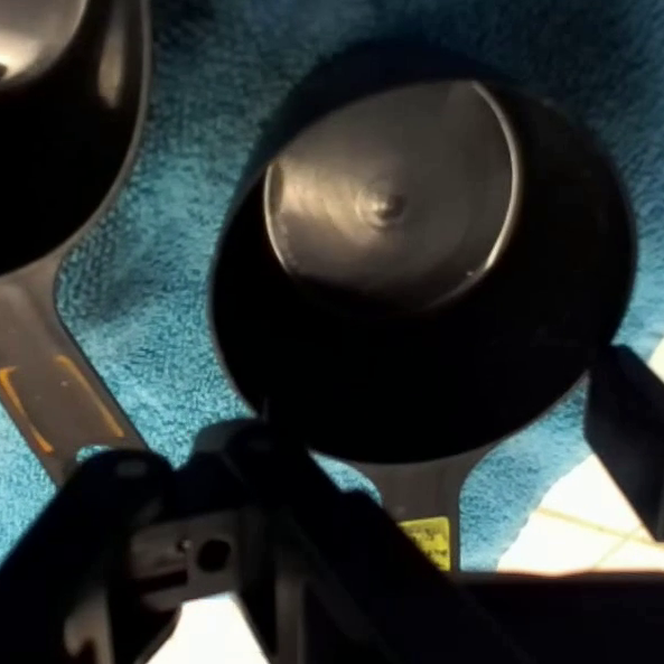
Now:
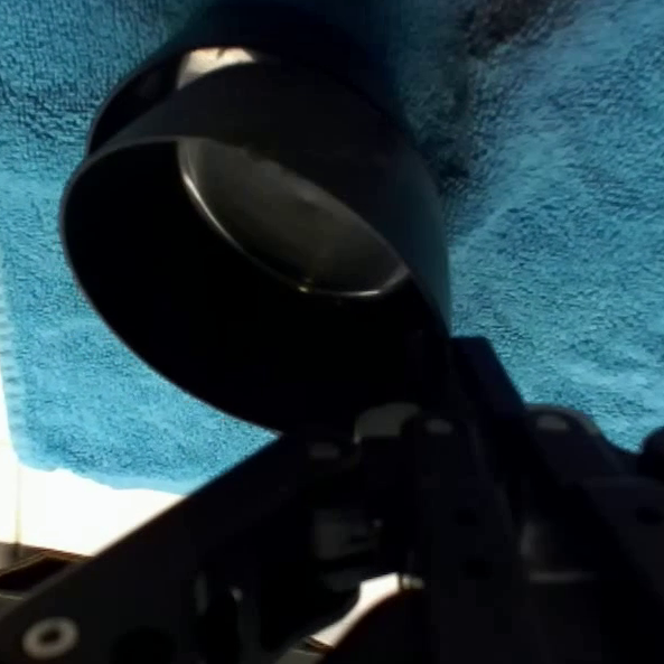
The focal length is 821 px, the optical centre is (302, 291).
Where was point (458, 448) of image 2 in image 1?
on the gripper
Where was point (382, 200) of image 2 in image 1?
moved
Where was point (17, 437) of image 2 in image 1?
out of view
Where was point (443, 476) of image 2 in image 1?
on the gripper
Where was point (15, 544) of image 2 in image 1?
out of view
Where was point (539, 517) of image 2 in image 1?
on the gripper
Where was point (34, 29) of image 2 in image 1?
out of view
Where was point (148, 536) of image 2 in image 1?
on the gripper
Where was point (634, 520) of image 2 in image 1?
on the gripper
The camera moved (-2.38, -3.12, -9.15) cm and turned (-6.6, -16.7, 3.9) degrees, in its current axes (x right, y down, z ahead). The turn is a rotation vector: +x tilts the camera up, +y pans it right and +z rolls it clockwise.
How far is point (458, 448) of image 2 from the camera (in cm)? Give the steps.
Same point in image 1: it moves with the camera, so can't triangulate
Depth ≈ 11.9 cm
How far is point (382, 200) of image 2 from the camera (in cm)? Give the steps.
Same point in image 1: it moved, so can't triangulate
Depth ≈ 15.6 cm
